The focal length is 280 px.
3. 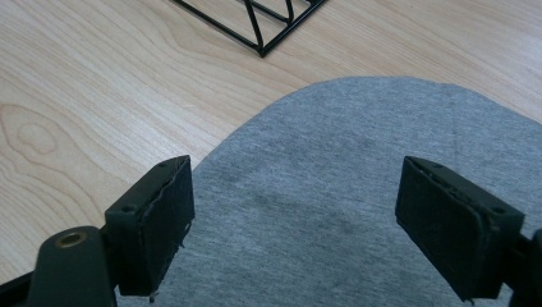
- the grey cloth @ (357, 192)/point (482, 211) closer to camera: Point (482, 211).
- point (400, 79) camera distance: 17 cm.
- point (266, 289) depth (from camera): 12 cm.
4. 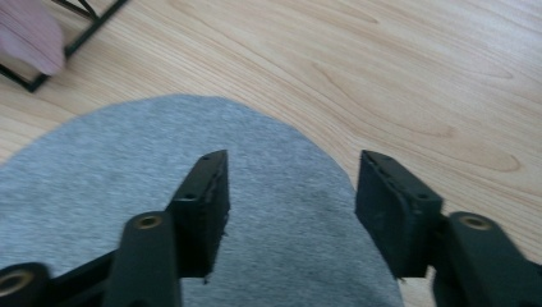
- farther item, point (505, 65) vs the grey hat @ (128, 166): Point (505, 65).
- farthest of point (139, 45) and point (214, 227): Point (139, 45).
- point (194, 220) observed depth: 7 cm.
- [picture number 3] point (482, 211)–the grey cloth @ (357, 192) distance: 7 cm.
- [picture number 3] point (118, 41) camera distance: 18 cm.
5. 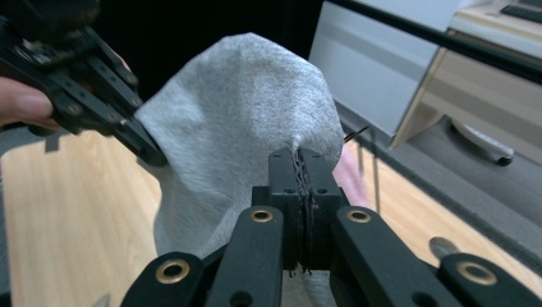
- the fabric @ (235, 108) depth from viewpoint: 16 cm.
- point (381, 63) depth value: 147 cm.
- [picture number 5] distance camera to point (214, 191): 17 cm.
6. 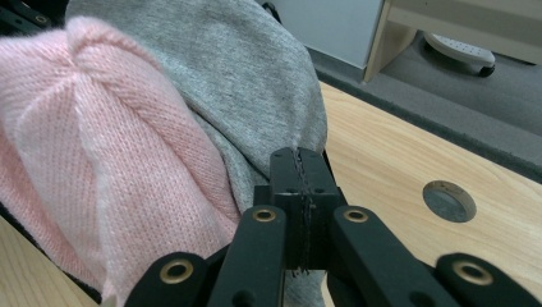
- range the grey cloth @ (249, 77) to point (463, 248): 24 cm.
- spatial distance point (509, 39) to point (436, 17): 25 cm.
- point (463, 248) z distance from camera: 24 cm.
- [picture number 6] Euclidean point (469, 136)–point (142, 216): 140 cm.
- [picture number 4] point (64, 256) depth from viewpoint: 14 cm.
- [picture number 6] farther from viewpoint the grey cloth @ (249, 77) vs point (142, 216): The grey cloth @ (249, 77).
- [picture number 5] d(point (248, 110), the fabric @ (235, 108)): 1 cm.
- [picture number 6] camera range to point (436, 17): 108 cm.
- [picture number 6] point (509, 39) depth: 97 cm.
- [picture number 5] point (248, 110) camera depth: 15 cm.
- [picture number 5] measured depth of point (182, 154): 18 cm.
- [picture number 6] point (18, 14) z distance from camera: 17 cm.
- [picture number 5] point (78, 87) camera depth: 19 cm.
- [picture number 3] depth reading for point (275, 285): 12 cm.
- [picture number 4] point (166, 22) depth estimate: 19 cm.
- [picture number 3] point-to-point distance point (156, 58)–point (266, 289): 15 cm.
